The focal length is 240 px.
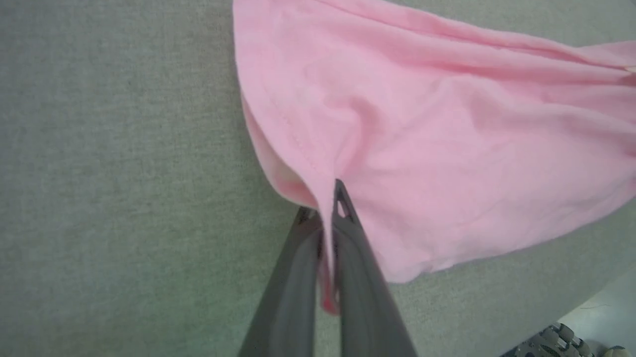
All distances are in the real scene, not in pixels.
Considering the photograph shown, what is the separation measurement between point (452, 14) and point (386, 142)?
14.1cm

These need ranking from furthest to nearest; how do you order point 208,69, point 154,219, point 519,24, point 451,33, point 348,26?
point 519,24, point 451,33, point 348,26, point 208,69, point 154,219

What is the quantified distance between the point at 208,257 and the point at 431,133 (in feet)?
0.471

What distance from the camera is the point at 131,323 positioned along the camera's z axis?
3.87 inches

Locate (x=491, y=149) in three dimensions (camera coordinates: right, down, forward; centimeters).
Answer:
(12.1, -1.3, 16.6)

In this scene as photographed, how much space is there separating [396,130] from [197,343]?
145mm

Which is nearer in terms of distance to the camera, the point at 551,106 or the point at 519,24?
the point at 551,106

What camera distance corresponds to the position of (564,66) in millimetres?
189

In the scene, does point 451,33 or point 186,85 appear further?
point 451,33

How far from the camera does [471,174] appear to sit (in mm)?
157

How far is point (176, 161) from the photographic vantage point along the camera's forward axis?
0.378 feet

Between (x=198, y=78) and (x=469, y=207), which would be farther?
(x=469, y=207)

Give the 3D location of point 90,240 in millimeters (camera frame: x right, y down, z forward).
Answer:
(-94, 30, 100)

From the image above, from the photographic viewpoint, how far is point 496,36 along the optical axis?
18.6 centimetres

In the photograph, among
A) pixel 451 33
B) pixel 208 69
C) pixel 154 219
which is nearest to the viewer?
pixel 154 219

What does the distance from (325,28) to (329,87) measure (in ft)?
0.130

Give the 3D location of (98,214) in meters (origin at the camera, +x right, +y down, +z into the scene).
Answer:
(-0.093, 0.020, 0.102)

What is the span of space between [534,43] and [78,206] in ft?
1.050

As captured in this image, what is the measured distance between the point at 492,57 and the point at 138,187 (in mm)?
241

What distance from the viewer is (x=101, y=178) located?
4.16 inches

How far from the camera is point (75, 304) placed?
9.4cm

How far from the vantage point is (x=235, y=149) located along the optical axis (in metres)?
0.124

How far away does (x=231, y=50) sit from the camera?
13.6 centimetres
